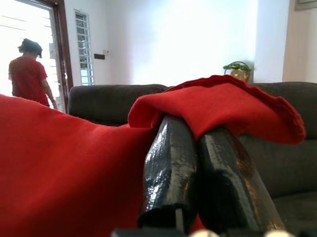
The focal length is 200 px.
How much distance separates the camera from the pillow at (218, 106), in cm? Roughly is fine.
7 cm
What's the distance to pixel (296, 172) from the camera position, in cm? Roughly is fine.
81 cm
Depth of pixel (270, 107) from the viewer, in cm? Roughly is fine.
8 cm
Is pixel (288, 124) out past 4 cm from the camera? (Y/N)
Y
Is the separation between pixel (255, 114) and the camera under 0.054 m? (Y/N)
N
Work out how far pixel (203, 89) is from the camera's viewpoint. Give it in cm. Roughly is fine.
9 cm
